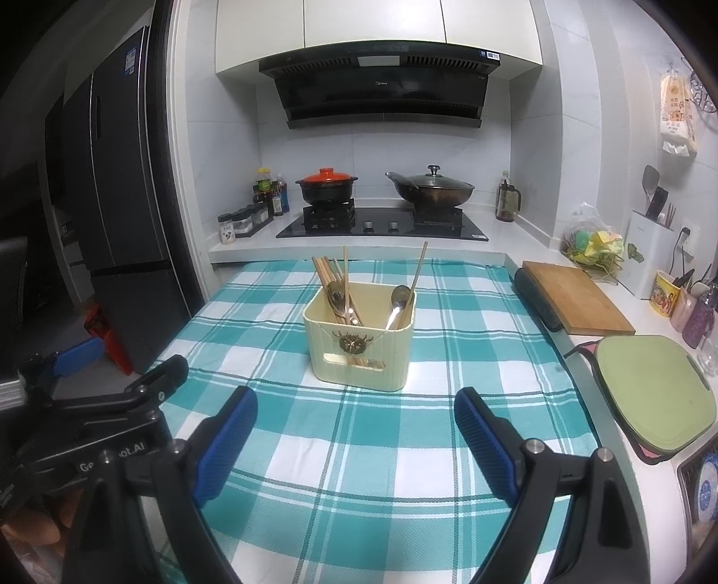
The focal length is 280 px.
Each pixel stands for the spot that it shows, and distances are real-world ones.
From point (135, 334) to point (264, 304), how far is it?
3.673 feet

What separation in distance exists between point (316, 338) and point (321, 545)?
0.287m

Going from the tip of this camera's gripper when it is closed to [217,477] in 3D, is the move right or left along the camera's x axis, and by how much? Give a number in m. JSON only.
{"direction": "left", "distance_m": 0.049}

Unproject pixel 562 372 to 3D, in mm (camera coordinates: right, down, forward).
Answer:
(399, 117, 408)

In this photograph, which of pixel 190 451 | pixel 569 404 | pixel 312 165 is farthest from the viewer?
pixel 312 165

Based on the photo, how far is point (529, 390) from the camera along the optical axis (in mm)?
391

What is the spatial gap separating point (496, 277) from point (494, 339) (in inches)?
12.11

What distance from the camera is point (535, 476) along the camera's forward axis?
60mm

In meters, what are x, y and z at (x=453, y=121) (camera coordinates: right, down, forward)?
(0.465, -0.887, 1.005)

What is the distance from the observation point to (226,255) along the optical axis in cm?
90.2

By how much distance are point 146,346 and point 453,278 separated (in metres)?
1.538

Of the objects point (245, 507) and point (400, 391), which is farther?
point (400, 391)

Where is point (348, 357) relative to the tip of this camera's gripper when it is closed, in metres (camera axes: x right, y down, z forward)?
(-0.010, 0.033, 0.279)

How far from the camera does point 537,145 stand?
75.9 centimetres

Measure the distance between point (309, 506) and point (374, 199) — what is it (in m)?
1.286

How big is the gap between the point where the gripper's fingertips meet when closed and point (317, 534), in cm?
25.2

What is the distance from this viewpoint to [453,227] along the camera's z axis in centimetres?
95.5

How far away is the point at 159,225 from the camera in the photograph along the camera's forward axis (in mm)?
799

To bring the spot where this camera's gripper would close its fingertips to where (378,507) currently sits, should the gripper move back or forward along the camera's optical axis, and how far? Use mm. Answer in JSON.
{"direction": "forward", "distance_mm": 140}

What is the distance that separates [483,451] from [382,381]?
0.333 meters

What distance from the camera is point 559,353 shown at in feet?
1.473

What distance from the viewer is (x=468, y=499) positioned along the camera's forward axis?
0.262 m

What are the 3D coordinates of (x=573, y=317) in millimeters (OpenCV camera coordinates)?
(435, 14, 422)

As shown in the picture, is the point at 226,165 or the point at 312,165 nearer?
the point at 226,165

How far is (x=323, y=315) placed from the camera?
456 mm

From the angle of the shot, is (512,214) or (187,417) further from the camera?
(512,214)

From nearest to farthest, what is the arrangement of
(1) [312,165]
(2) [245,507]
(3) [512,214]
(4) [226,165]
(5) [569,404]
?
(2) [245,507] < (5) [569,404] < (4) [226,165] < (3) [512,214] < (1) [312,165]
